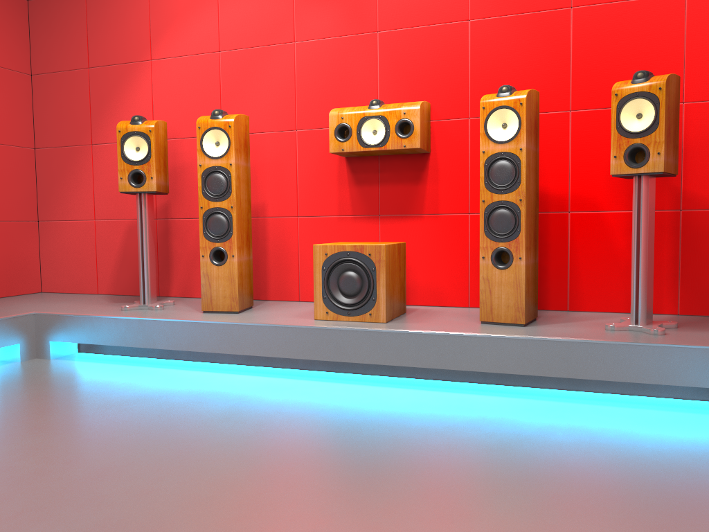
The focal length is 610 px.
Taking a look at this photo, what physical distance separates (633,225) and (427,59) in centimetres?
141

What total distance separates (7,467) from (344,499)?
1028 millimetres

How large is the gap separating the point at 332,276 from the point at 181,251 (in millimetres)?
1427

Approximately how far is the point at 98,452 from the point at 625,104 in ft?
7.63

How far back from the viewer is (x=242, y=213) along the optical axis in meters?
3.22

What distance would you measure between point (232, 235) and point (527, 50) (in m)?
1.76

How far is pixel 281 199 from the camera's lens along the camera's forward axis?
363 cm

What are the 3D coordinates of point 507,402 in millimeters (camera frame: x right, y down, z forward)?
(597, 535, 2401)

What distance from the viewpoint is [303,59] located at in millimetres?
3516

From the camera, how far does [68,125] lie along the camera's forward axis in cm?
413

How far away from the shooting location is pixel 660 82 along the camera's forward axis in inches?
94.1

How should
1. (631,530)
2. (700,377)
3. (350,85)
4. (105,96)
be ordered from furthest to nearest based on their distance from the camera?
(105,96) > (350,85) > (700,377) > (631,530)

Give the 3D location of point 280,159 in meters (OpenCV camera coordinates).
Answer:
(-0.44, -0.62, 3.61)

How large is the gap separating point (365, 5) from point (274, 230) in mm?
1358

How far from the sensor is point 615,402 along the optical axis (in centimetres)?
239

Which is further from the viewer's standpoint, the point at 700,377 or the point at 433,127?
the point at 433,127

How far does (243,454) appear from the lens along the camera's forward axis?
190cm

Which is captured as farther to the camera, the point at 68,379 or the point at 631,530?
the point at 68,379

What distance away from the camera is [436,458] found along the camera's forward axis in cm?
184

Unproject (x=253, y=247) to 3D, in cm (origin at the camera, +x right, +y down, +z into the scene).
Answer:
(-61, -11, 371)

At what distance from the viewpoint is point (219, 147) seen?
3143mm

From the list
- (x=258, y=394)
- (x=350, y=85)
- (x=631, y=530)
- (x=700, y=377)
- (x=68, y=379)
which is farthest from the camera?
(x=350, y=85)

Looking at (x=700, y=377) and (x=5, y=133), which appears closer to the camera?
(x=700, y=377)
